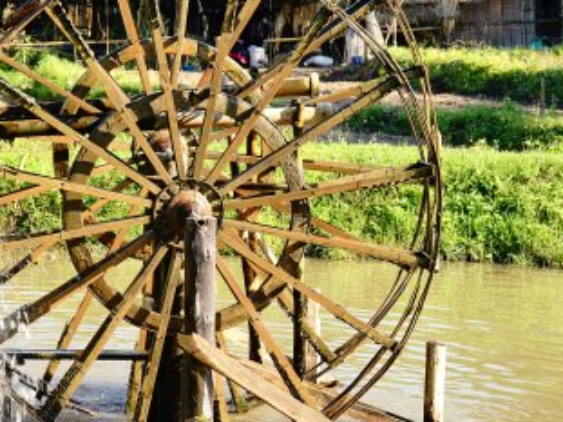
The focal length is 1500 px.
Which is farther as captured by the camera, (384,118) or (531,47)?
(531,47)

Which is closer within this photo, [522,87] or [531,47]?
[522,87]

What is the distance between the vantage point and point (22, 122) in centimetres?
883

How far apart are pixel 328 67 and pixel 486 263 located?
1432 cm

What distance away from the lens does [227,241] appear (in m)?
8.84

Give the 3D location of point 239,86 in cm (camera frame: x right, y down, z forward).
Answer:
(-28, -83, 995)

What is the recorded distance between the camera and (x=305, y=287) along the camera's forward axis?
896cm

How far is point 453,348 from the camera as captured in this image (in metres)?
13.0

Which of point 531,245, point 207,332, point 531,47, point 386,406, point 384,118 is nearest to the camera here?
point 207,332

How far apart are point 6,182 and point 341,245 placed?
8873mm

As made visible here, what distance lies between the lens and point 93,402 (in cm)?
1076

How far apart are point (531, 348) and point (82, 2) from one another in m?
21.9

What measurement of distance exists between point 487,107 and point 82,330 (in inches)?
503

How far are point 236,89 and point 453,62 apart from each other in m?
19.4

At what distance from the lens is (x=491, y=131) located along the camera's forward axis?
2347 centimetres

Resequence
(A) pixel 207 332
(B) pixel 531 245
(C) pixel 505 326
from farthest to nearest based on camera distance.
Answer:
(B) pixel 531 245 > (C) pixel 505 326 > (A) pixel 207 332

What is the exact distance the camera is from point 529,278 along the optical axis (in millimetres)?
16628

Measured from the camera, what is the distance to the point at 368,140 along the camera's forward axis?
23653 millimetres

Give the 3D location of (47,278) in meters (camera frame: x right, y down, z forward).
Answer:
(-2.49, 0.71, 15.94)

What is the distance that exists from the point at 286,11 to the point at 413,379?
884 inches

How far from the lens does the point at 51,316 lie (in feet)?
46.3

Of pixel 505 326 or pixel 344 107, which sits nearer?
pixel 344 107

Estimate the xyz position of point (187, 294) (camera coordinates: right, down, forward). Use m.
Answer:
(-0.53, 0.47, 8.42)
